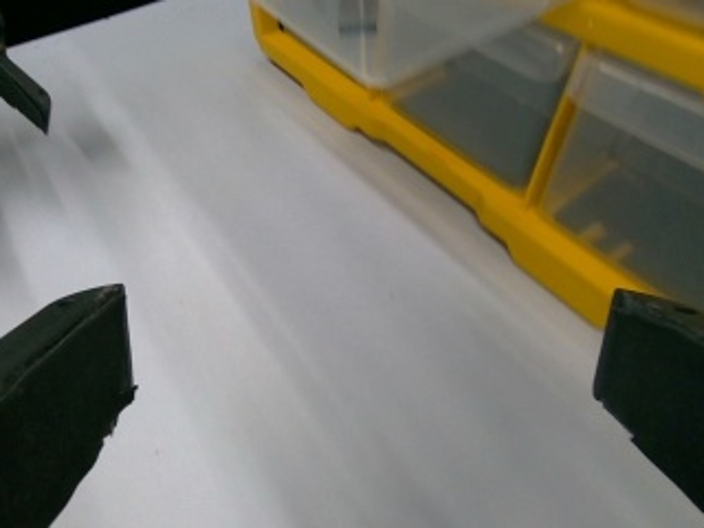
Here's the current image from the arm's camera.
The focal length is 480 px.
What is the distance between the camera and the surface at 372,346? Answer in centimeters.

22.3 centimeters

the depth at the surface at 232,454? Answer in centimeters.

19.1 centimeters

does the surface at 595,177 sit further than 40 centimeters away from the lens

no

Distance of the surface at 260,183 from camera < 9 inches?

no

